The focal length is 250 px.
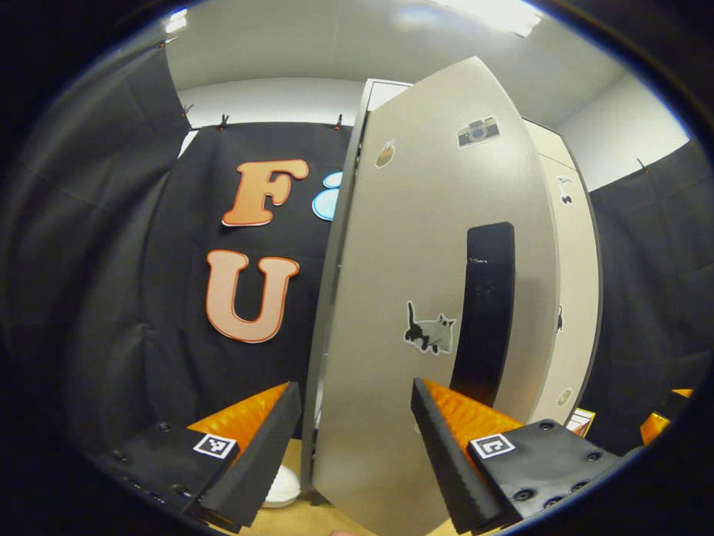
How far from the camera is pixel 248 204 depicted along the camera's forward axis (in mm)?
770

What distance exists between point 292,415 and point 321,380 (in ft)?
0.668

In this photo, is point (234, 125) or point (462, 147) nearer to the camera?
point (462, 147)

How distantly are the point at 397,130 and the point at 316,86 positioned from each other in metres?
1.024

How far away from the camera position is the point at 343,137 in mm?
892

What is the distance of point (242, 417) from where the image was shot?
0.279 feet

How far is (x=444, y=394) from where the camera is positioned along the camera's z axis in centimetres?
11.2

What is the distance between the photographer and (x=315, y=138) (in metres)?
0.879

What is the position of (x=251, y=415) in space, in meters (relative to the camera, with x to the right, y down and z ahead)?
(-0.050, 0.078, 0.089)

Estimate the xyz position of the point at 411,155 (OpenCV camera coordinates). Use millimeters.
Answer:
(67, -159, 273)

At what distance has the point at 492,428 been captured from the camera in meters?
0.072

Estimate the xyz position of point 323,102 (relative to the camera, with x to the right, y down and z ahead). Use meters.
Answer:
(-0.153, -0.870, 0.893)

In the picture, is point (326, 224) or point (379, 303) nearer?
point (379, 303)

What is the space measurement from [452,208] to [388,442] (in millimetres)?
288

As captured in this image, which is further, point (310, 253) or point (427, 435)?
point (310, 253)

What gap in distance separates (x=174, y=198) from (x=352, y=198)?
2.440 ft

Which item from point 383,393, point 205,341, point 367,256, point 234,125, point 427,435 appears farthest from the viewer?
point 234,125

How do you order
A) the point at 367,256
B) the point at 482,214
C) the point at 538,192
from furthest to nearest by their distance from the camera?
1. the point at 367,256
2. the point at 482,214
3. the point at 538,192

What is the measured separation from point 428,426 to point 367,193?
30.6 cm

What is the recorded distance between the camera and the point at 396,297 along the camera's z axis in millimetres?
250

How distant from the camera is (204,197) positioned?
757mm

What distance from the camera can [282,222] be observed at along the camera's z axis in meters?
0.770

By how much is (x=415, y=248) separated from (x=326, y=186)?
0.673m
